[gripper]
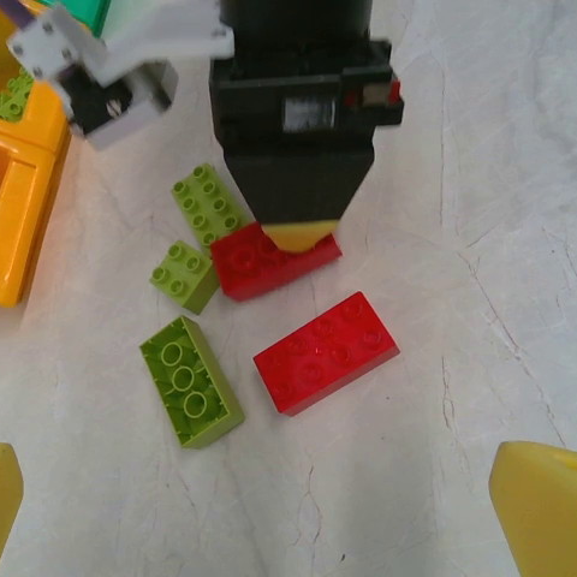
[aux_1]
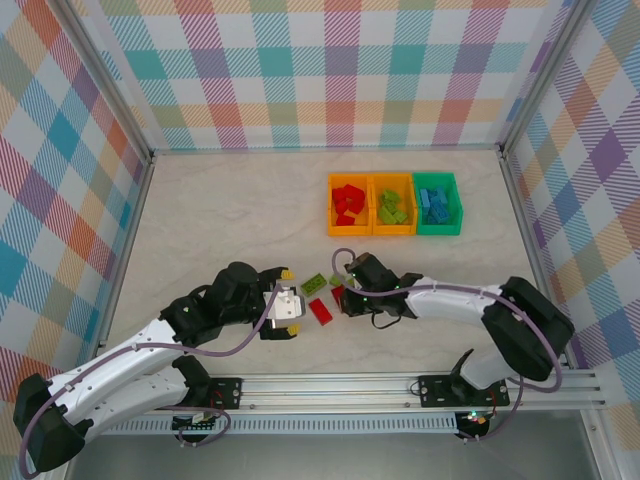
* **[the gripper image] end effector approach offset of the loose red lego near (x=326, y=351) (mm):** 121
